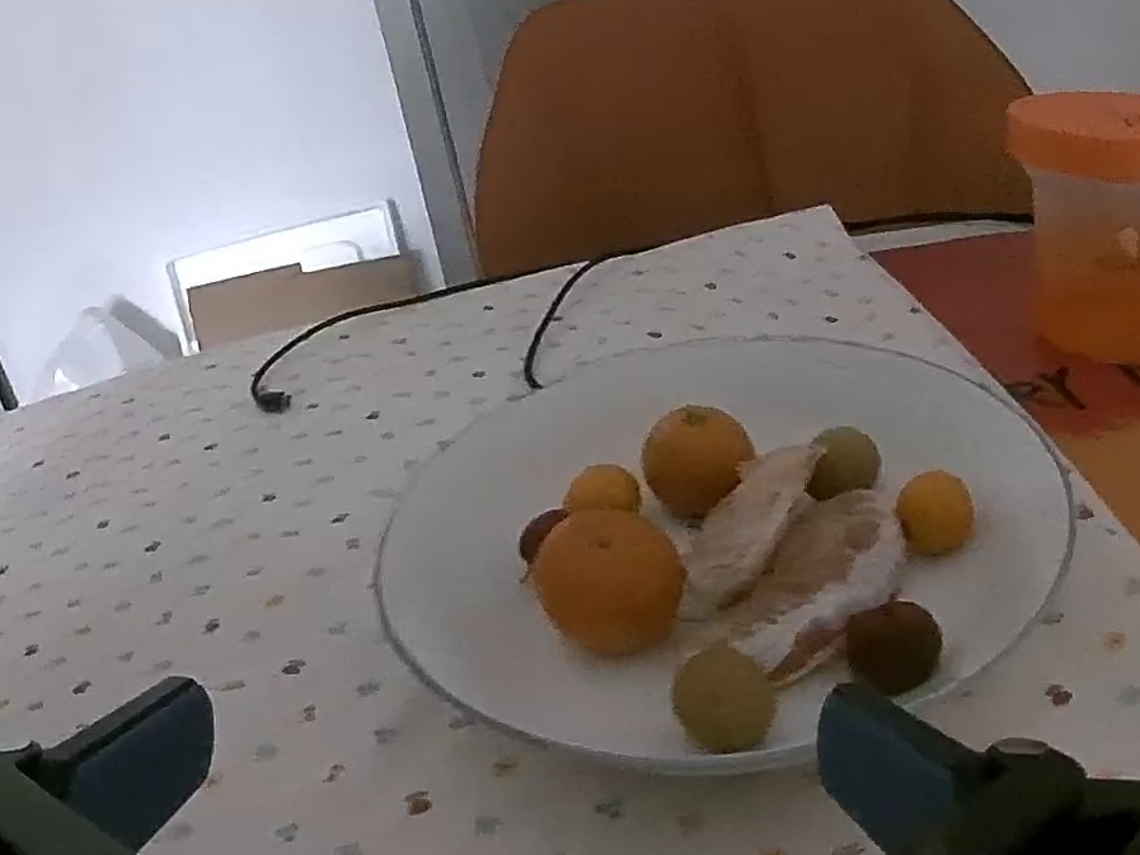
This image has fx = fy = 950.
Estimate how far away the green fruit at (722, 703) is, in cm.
24.2
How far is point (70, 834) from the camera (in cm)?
7.0
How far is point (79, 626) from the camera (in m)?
0.36
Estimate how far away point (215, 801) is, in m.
0.27
